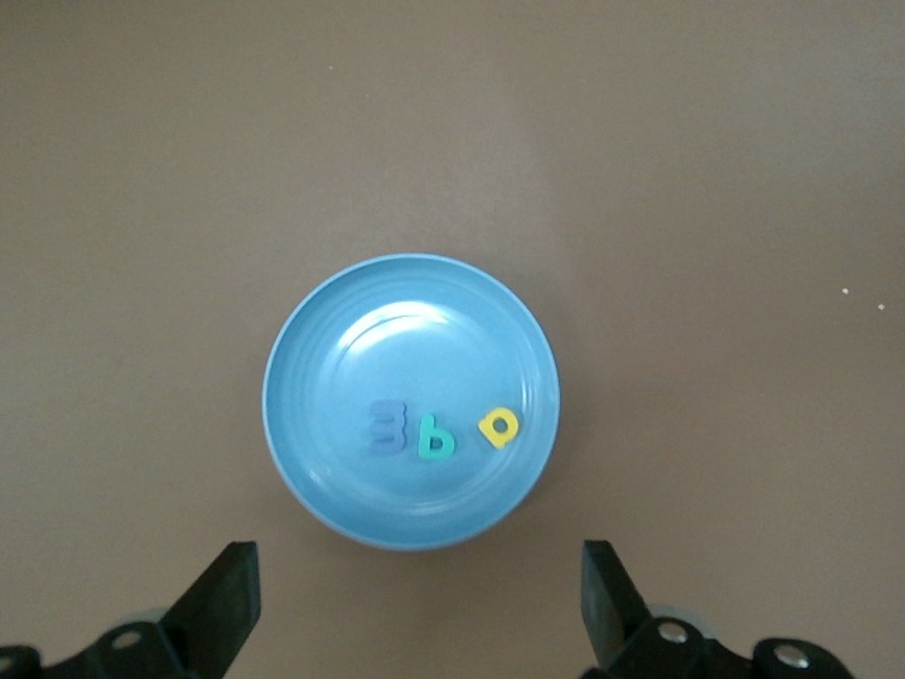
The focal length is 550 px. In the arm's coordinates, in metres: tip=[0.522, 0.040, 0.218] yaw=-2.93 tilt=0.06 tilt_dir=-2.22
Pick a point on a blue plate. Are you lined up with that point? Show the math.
Blue plate: at (413, 382)
Going straight down, the gripper lands at: (428, 420)
Gap right in the image ~ -0.010 m
Gap up in the image ~ 0.026 m
Image right, in the arm's axes = (cos(yaw), sin(yaw)) = (cos(-2.93), sin(-2.93)) = (-0.978, -0.210)
Image up, in the arm's axes = (-sin(yaw), cos(yaw)) = (0.210, -0.978)
Move = gap right * image right + gap up * image up = -0.010 * (-0.978, -0.210) + 0.026 * (0.210, -0.978) = (0.015, -0.023) m
New position = tip + move = (0.522, 0.040) + (0.015, -0.023) = (0.537, 0.017) m
Length of the move = sqrt(0.015**2 + (-0.023)**2) = 0.027 m
Lined up (within 0.02 m)? 0.027 >= 0.02, so no
